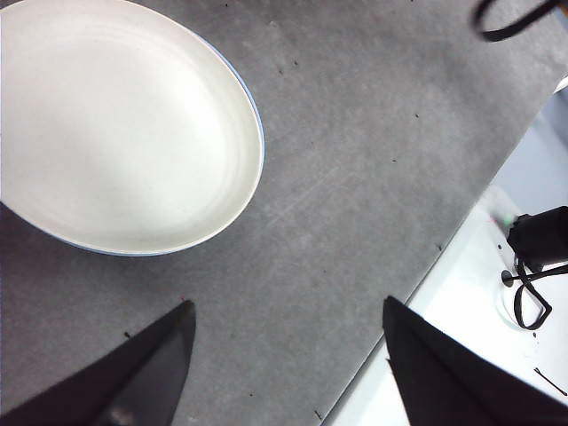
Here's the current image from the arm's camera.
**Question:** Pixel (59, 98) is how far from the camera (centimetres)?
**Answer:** About 27.8 cm

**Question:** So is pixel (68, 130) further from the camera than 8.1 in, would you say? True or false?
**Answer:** True

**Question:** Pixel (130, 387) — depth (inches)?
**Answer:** About 3.2 in

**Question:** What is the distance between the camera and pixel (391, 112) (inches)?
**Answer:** About 18.3 in

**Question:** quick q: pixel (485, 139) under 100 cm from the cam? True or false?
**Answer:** True

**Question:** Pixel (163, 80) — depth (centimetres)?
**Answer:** About 31.7 cm

